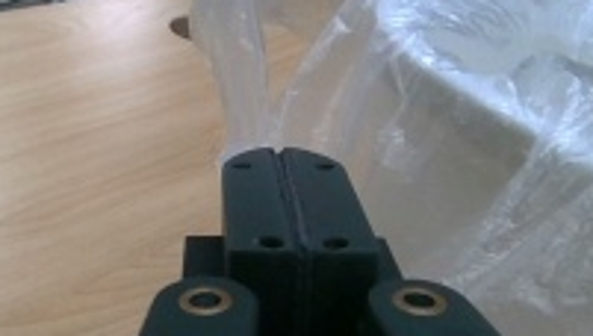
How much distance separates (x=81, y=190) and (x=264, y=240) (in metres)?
0.241

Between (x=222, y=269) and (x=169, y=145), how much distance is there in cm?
26.7

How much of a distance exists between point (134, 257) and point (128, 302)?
0.026 metres

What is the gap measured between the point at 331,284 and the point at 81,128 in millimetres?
294

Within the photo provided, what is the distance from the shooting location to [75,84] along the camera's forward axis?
0.388 m

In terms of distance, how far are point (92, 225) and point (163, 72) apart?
0.161m

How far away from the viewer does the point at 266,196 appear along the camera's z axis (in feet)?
0.324

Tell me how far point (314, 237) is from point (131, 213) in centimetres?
22.6

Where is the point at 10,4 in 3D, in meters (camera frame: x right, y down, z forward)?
(-0.839, -0.478, 1.846)

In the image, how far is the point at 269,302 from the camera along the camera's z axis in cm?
8.4

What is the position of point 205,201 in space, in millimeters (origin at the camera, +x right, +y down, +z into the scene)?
(-46, 17, 317)

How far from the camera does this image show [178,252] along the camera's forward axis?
28.3 cm

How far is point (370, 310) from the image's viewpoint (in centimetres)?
7.6

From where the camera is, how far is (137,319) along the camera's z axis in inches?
9.70

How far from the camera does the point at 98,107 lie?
37.0cm

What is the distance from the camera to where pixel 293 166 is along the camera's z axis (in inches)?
4.36

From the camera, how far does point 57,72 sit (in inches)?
15.54

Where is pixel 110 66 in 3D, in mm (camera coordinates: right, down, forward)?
(-122, -66, 415)
